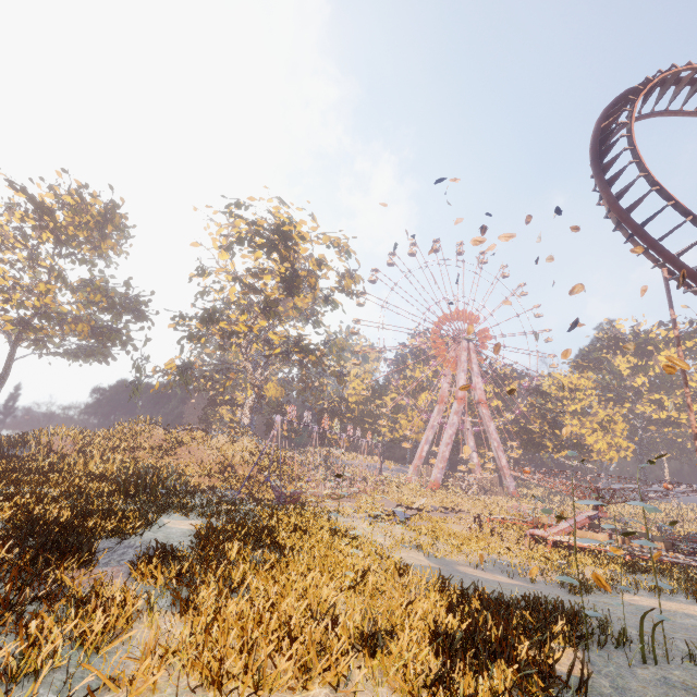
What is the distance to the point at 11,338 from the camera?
140ft

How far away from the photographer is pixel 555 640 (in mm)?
5883

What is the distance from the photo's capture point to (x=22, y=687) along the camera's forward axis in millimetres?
3607

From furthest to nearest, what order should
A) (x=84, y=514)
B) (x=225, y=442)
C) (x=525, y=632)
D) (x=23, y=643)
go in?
1. (x=225, y=442)
2. (x=84, y=514)
3. (x=525, y=632)
4. (x=23, y=643)

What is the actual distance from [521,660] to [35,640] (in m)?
6.38

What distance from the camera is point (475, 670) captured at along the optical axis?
4684mm

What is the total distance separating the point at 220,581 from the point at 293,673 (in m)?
2.84

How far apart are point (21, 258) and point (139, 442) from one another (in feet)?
109

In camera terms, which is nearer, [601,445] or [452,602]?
[452,602]

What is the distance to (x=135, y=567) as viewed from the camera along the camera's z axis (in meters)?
7.01

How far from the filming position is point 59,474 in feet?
57.3

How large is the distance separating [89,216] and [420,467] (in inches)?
2319

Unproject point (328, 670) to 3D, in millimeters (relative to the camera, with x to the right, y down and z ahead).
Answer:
(-250, 3997, 4328)

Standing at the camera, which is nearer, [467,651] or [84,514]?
[467,651]

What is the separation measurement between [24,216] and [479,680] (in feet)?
186

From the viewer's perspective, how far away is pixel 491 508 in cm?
3597

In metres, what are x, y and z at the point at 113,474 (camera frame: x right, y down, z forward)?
(-12.85, 6.89, 19.08)

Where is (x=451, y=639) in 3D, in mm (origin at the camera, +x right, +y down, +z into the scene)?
(1473, 4170, 4988)

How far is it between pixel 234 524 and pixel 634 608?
11.2 m

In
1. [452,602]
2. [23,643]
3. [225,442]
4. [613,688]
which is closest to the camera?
[23,643]

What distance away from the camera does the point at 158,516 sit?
39.1 feet

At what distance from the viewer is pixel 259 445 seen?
39406 mm

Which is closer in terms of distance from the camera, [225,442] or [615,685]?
[615,685]
